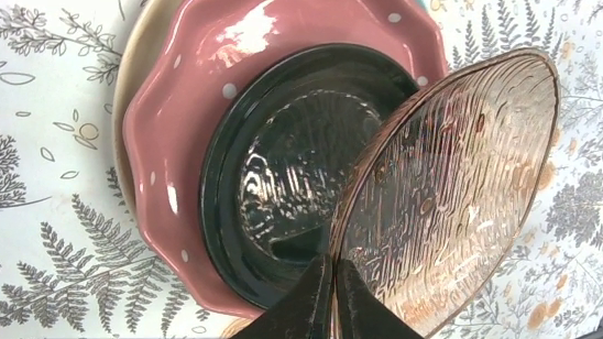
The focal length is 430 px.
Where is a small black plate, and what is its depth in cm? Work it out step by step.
Location: (271, 190)
Opposite edges: (219, 271), (353, 46)
Span in pixels = √((353 - 219)² + (271 - 46)²) = 262 px
True span ≈ 12.6 cm
Distance from the camera = focal length × true span / span in pixels = 430 × 12.6 / 262 = 20.7 cm
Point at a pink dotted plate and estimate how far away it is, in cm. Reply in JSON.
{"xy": [205, 91], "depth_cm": 19.5}
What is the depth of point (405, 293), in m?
0.188
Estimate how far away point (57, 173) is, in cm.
18.9
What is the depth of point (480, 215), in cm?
20.8
